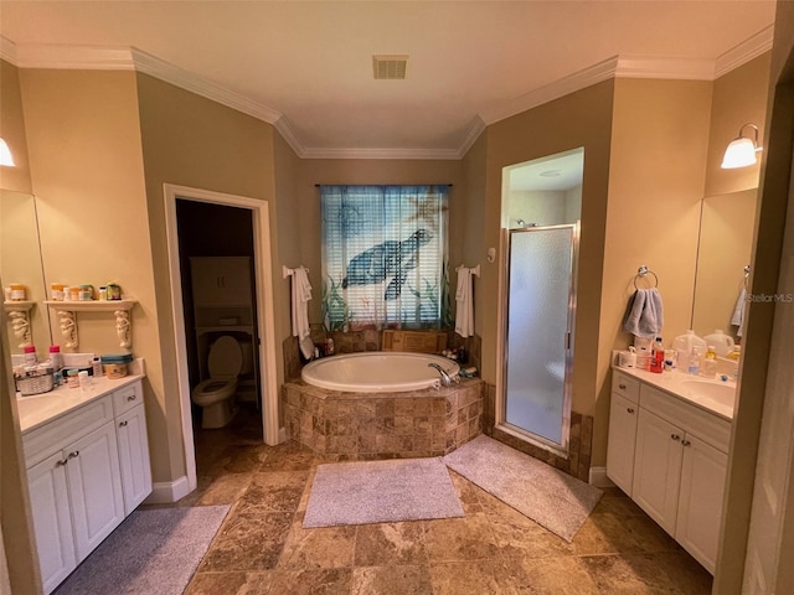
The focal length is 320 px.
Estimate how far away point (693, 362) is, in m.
2.035
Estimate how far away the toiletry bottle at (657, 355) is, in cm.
205.1
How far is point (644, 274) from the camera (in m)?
2.166
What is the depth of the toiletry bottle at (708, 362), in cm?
196.5
